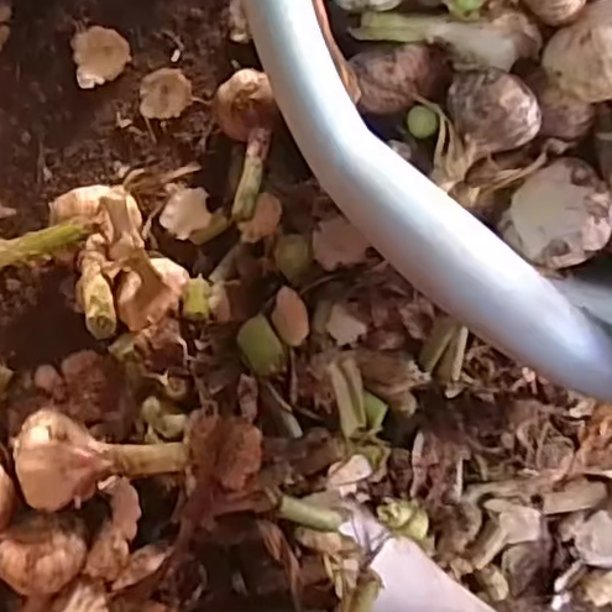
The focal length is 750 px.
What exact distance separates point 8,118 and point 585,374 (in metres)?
0.377

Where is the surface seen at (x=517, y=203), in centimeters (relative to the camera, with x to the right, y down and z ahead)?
(11.2, -5.7, 41.8)

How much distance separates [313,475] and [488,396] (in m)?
0.121

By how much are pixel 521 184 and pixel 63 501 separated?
0.329 m

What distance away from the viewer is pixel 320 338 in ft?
1.530

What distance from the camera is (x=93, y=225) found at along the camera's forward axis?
0.443 meters

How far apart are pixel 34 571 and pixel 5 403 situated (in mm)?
107

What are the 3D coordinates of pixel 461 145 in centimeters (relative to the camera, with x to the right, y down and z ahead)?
(8.2, -8.7, 40.5)

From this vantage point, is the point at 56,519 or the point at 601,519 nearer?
the point at 56,519

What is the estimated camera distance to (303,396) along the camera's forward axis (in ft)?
1.537

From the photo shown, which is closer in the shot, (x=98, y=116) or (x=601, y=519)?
(x=98, y=116)

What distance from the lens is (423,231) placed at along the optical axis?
28.8 centimetres

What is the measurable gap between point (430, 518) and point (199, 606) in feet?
0.570

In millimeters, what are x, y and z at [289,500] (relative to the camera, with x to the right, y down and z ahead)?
(-12, 119, 490)

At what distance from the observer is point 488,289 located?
0.293m

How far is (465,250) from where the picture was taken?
288 millimetres

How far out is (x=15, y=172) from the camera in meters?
0.483

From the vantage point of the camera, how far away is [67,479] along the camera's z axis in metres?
0.463

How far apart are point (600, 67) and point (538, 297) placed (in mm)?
148

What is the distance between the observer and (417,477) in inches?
21.47
